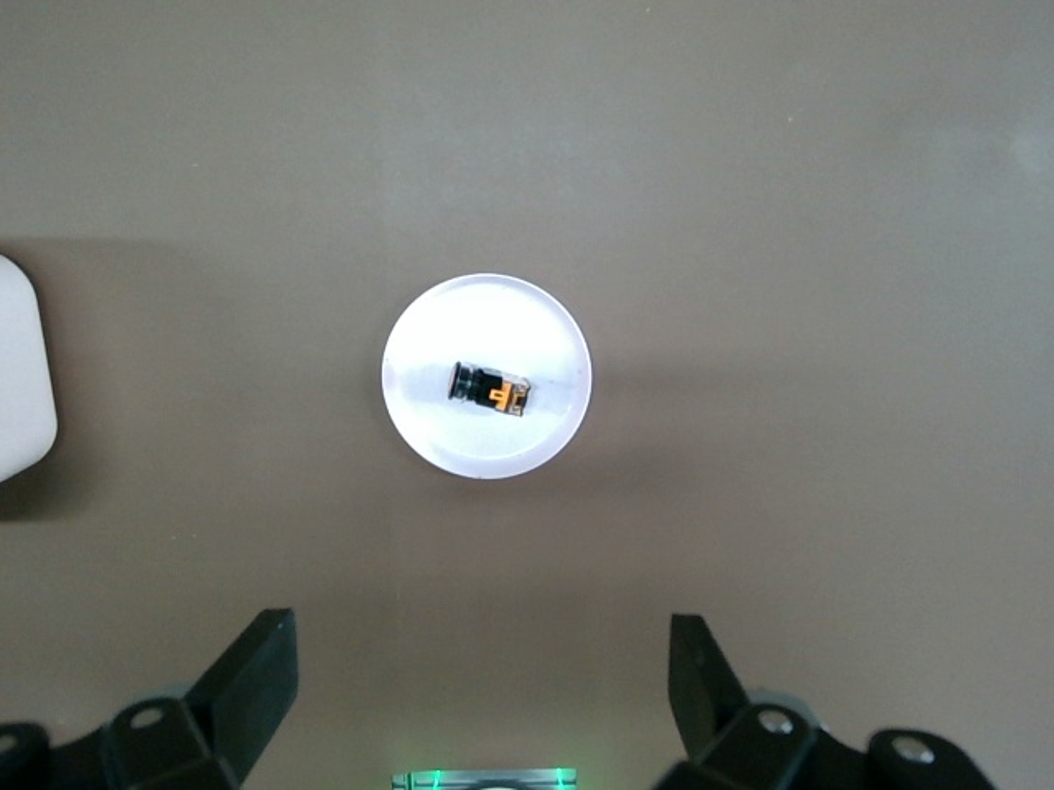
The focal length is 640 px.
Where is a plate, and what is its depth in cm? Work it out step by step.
Pixel: (496, 325)
Edges: (382, 376), (590, 376)
Span in the image = 590 - 382 = 208 px
Actual span ≈ 18.5 cm
Depth = focal length · actual span / span in the image = 640 · 18.5 / 208 = 56.9 cm
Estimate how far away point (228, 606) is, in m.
0.630
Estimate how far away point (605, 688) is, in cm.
65.9
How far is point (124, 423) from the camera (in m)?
0.588
